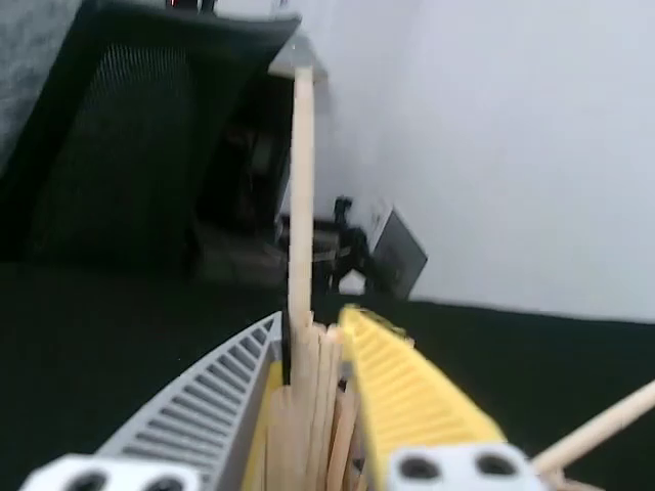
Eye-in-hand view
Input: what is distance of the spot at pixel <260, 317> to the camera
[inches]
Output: Roughly 17.2 inches.
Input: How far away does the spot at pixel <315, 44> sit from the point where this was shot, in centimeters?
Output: Its depth is about 153.8 centimeters.
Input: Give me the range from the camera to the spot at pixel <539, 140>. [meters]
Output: Its depth is about 0.894 meters.
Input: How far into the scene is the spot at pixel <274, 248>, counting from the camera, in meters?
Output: It's about 1.629 meters away.
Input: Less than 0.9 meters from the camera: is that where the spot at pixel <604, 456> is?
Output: yes
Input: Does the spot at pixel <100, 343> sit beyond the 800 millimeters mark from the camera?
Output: no
